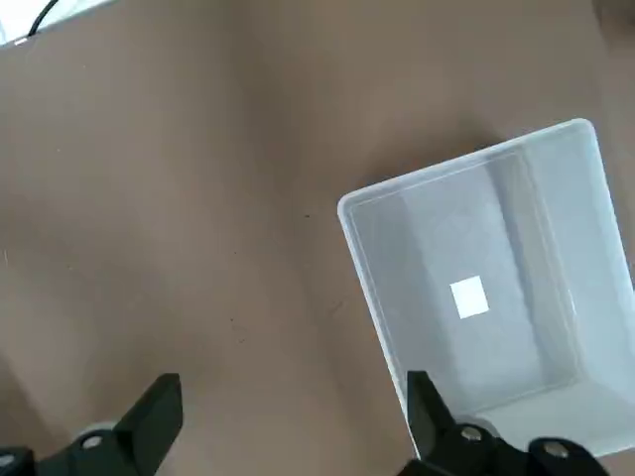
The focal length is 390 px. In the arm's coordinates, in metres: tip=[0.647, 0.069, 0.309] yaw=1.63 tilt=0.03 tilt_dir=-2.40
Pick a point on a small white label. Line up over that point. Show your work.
Small white label: at (468, 293)
Where the gripper would land: (317, 262)
Offset right in the image ≈ 0.180 m
Offset up in the image ≈ -0.038 m
Image right, in the arm's axes = (cos(yaw), sin(yaw)) = (cos(1.63), sin(1.63)) = (-0.059, 0.998)
Image up, in the arm's axes = (-sin(yaw), cos(yaw)) = (-0.998, -0.059)
Move = offset right × image right + offset up × image up = 0.180 × (-0.059, 0.998) + (-0.038) × (-0.998, -0.059) = (0.027, 0.182) m
Goal = tip + move = (0.647, 0.069) + (0.027, 0.182) = (0.674, 0.251) m
Distance to move = √(0.027² + 0.182²) = 0.184 m
Lined up before moving (within 0.02 m)? 0.184 ≥ 0.02, so no
